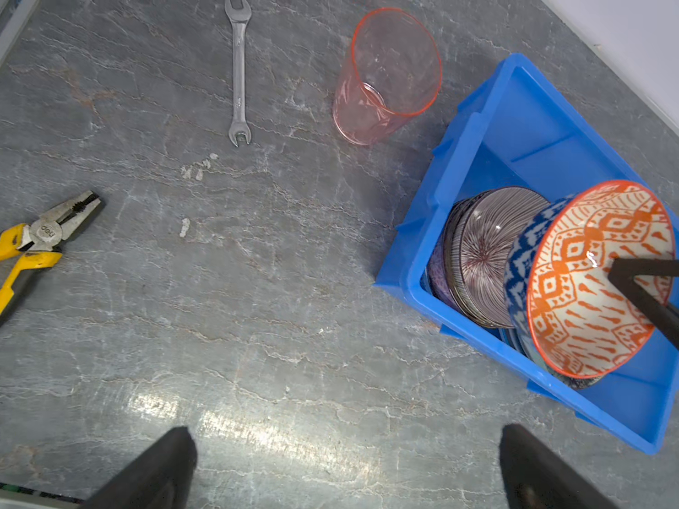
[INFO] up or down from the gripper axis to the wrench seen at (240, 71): up
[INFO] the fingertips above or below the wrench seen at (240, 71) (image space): below
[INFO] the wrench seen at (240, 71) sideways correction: 9.4cm left
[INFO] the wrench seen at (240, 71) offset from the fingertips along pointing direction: 29.3cm
